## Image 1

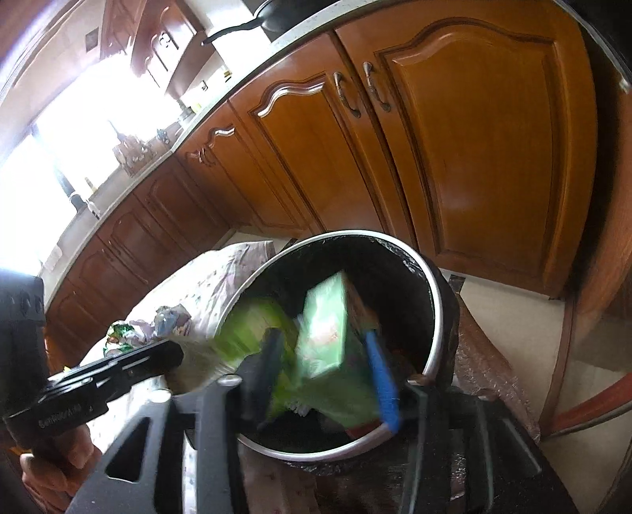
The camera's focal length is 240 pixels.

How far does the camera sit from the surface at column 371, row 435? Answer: 102 mm.
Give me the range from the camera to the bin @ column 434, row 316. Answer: 134 mm.
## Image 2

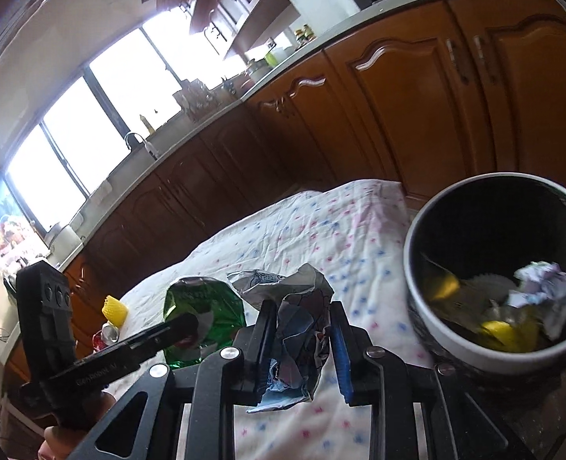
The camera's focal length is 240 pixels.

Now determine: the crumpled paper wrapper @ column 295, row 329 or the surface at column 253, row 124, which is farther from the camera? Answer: The surface at column 253, row 124.
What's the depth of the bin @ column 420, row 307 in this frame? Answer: 140 mm.
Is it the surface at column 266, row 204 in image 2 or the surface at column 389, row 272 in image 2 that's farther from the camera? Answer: The surface at column 266, row 204 in image 2.
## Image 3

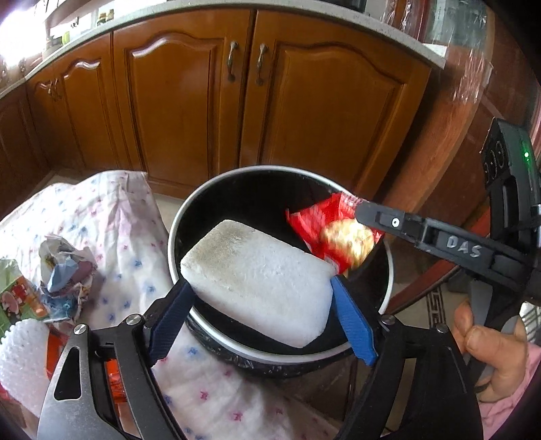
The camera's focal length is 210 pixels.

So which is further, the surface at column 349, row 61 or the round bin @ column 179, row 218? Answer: The surface at column 349, row 61.
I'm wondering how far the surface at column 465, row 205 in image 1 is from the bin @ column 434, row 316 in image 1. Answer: 441 mm.
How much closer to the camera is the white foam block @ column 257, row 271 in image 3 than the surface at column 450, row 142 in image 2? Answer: 391 mm.
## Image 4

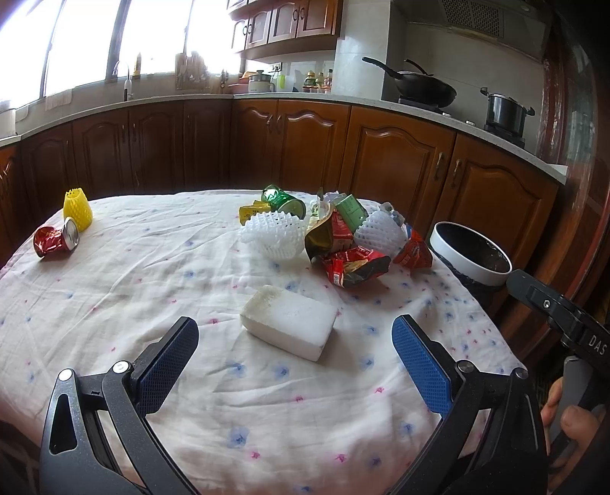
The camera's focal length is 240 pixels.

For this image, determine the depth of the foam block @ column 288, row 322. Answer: 194 mm.
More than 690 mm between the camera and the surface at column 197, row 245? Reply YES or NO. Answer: NO.
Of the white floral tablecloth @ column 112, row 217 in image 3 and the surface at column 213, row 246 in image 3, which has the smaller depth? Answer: The surface at column 213, row 246 in image 3.
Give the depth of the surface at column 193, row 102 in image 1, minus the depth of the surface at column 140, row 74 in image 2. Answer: -535 mm.
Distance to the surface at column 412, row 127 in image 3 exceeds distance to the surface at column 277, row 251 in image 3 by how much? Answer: 348 mm.
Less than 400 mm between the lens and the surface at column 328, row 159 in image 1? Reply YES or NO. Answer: NO.
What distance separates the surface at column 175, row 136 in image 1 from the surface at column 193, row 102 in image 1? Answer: 546 mm.
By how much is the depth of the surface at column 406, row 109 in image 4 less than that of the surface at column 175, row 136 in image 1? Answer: 728 mm.
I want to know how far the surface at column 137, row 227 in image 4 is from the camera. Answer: 343 mm.
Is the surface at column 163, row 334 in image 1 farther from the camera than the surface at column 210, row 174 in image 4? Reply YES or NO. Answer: NO.
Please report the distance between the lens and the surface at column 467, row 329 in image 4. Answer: 224 mm.
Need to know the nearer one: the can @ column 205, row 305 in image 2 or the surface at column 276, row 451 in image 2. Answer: The surface at column 276, row 451 in image 2.
